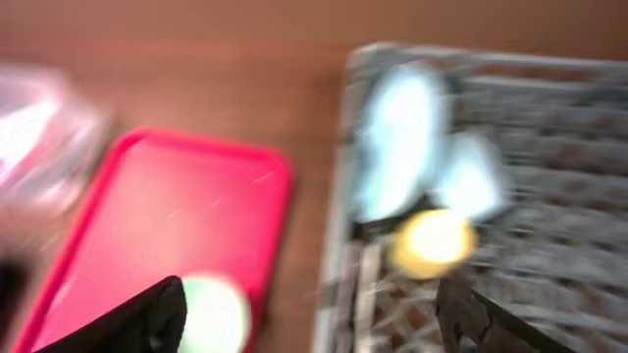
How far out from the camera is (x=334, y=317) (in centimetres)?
34.4

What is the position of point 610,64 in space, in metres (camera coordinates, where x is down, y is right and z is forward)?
(-0.146, 0.394, 0.415)

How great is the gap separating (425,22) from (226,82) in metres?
0.349

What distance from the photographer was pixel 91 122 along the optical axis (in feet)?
1.767

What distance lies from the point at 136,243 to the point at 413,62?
1.571ft

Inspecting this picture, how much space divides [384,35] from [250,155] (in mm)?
305

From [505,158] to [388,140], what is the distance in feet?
0.667

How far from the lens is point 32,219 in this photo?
49.2cm

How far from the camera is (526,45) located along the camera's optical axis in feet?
1.702

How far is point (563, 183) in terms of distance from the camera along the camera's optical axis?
0.437m

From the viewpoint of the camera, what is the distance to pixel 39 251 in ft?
1.550

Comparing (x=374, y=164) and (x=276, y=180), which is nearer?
(x=374, y=164)

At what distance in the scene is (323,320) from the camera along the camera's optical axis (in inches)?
12.64

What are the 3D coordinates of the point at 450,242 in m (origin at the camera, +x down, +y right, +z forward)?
(0.068, 0.142, 0.323)

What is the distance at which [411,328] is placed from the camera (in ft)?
1.282

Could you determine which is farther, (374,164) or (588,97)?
(588,97)

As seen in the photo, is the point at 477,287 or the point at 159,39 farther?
the point at 159,39
